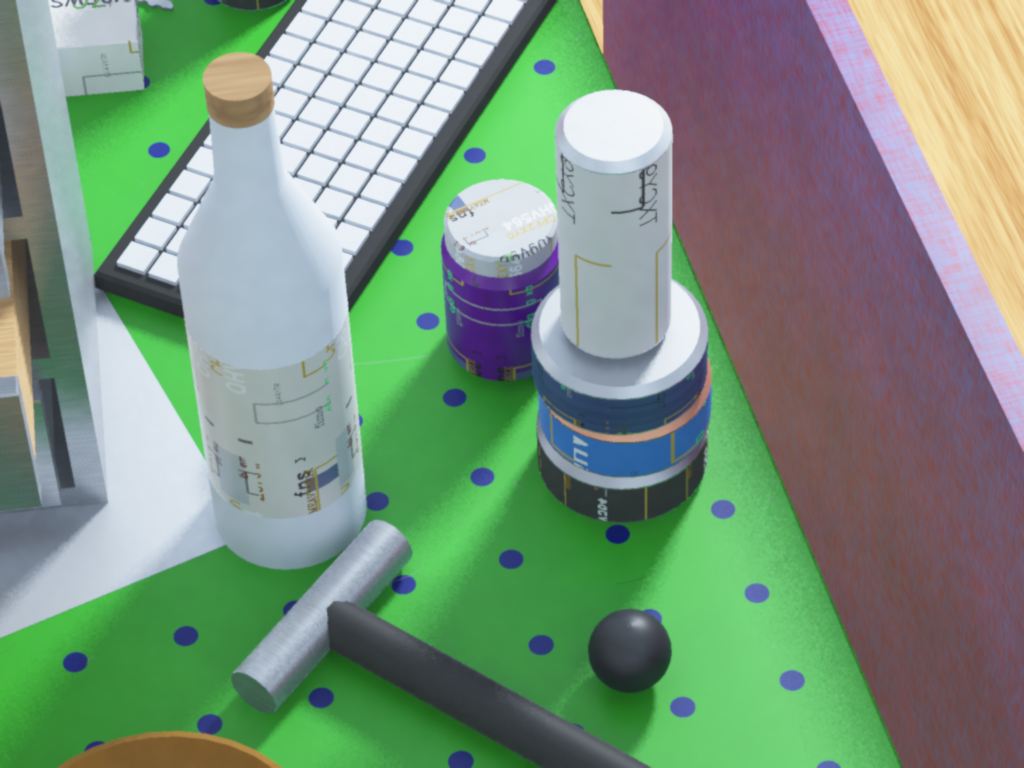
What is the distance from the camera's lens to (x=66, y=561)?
1776 mm

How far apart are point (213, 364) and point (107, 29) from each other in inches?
14.37

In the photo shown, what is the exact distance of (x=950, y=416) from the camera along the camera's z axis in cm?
175.3

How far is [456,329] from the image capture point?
182.4 centimetres

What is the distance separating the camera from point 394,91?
1959mm

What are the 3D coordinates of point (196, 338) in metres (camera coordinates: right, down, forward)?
(-0.146, -0.021, 1.662)

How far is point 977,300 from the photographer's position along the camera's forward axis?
170.7 centimetres

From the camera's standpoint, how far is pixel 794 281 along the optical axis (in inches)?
78.96

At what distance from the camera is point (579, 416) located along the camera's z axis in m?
1.72

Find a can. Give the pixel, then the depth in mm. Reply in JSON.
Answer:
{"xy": [614, 222], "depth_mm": 1635}

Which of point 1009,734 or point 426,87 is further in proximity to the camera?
point 426,87

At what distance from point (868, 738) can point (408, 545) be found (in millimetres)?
242

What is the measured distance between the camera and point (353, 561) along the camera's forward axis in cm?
173.7

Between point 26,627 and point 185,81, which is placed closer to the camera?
point 26,627

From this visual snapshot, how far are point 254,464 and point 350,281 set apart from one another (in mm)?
192

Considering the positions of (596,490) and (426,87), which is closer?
(596,490)

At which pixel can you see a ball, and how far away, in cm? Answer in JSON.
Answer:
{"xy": [629, 650], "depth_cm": 168.5}

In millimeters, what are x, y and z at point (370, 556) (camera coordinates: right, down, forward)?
(-68, 83, 1739)

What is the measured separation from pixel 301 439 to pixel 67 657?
0.16m
